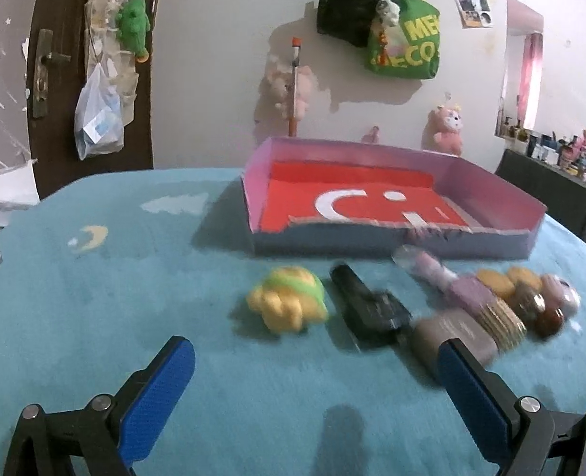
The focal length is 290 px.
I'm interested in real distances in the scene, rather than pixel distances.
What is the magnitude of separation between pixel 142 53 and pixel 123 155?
0.426 meters

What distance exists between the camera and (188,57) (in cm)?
111.6

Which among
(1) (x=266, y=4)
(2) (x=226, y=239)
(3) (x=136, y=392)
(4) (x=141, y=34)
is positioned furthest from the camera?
(1) (x=266, y=4)

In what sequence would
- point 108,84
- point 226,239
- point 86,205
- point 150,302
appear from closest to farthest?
point 150,302
point 226,239
point 86,205
point 108,84

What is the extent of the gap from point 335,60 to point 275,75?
0.904 ft

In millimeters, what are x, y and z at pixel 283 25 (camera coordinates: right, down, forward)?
(-59, -943, 1054)

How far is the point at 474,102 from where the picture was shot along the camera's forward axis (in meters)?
1.174

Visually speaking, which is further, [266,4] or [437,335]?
[266,4]

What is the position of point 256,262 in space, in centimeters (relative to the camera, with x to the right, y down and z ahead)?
(-3.0, 2.0, 24.4)

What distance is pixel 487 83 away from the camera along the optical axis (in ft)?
3.659

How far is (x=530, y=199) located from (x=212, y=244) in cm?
35.2

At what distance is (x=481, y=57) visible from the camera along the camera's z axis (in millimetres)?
1055

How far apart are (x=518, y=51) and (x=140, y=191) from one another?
182.9 centimetres

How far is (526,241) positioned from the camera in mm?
243

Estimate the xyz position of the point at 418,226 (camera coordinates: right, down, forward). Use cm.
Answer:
(10.3, -1.1, 22.6)

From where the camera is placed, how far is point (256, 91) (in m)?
1.206

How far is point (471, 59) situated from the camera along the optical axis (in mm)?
1067

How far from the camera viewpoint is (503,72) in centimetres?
107.1

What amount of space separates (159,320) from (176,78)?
4.436 feet

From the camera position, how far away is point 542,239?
31.7 centimetres

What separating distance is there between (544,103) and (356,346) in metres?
1.915

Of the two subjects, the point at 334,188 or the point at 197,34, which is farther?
the point at 197,34

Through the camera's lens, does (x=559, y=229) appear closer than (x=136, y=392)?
No
